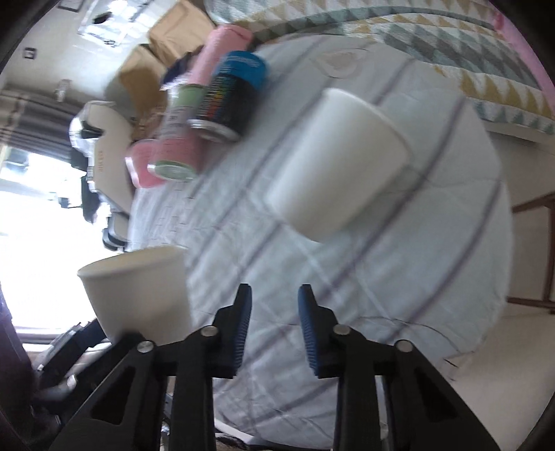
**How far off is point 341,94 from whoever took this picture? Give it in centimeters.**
9.7 centimeters.

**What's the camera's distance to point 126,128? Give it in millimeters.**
1401 millimeters.

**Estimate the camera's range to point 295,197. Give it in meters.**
0.130 meters.

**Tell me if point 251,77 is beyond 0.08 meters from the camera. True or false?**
True.

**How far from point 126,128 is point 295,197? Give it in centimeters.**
207.7 centimeters.

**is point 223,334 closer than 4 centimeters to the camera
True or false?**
False.

